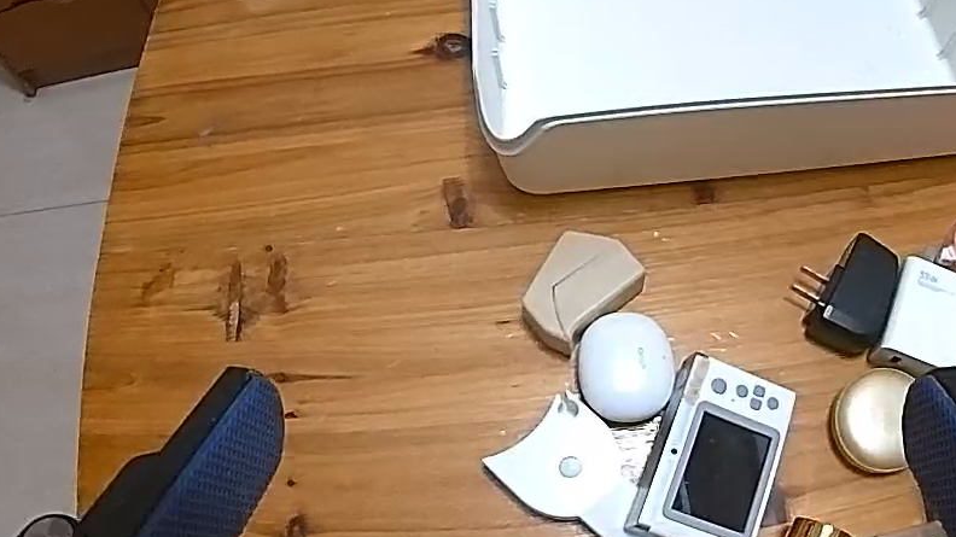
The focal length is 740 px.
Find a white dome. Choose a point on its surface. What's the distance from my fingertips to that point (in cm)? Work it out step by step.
Where the fingertips would meet: pixel (585, 357), depth ~ 13.1 cm
White dome: pixel (624, 367), depth ~ 33.3 cm
Ahead = object depth - fingertip depth = 33.3 - 13.1 = 20.2 cm
Right of the fingertips ~ 1.8 cm
Down from the fingertips ~ 5.9 cm
Distance = sqrt(ahead**2 + right**2 + down**2) = sqrt(20.2**2 + 1.8**2 + 5.9**2) = 21.1 cm
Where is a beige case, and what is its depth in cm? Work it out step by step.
Pixel: (582, 289)
Edge pixels: (532, 332), (621, 242)
Size in the image = sqrt((621 - 532)**2 + (332 - 242)**2) = 127 px
Physical size ~ 6.3 cm
Distance = focal length * physical size / size in the image = 740 * 6.3 / 127 = 36.7 cm
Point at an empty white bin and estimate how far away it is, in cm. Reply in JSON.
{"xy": [839, 129], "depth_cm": 36.0}
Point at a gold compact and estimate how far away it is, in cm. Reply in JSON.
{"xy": [875, 419], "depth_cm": 32.3}
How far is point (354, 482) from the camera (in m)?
0.323
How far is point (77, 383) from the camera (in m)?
0.951
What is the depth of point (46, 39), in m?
1.122
